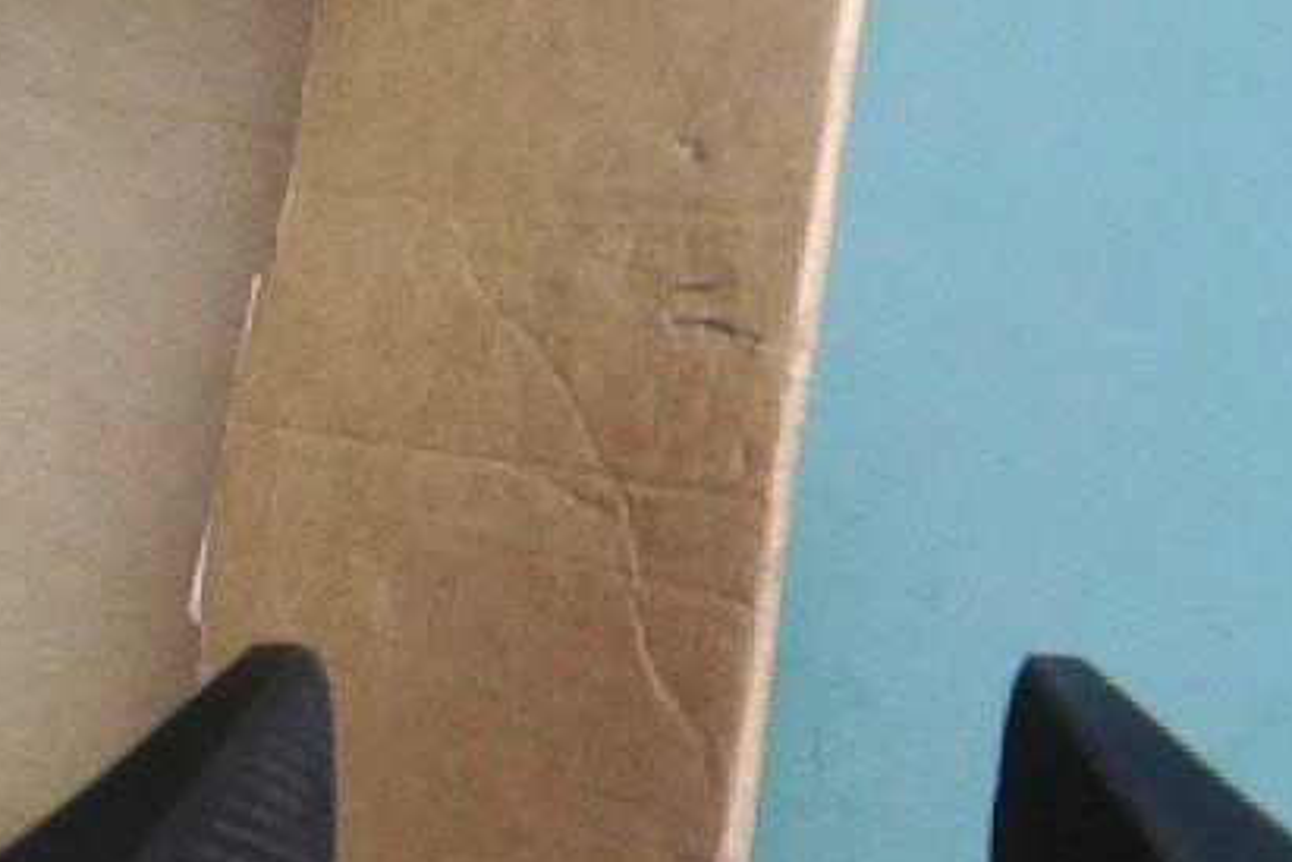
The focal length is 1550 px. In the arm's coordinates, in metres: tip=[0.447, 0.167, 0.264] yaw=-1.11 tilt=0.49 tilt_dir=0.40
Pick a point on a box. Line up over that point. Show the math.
Box: pixel (246, 117)
Where the gripper would land: (618, 632)
Error right in the image: about -0.074 m
Error up in the image: about 0.095 m
Image right, in the arm's axes = (cos(yaw), sin(yaw)) = (cos(-1.11), sin(-1.11)) = (0.445, -0.896)
Image up, in the arm's axes = (-sin(yaw), cos(yaw)) = (0.896, 0.445)
Move = error right * image right + error up * image up = -0.074 * (0.445, -0.896) + 0.095 * (0.896, 0.445) = (0.052, 0.109) m
New position = tip + move = (0.447, 0.167) + (0.052, 0.109) = (0.499, 0.276) m
Length of the move = sqrt(0.052^2 + 0.109^2) = 0.121 m
Already lined up (within 0.02 m)? 0.121 >= 0.02, so no
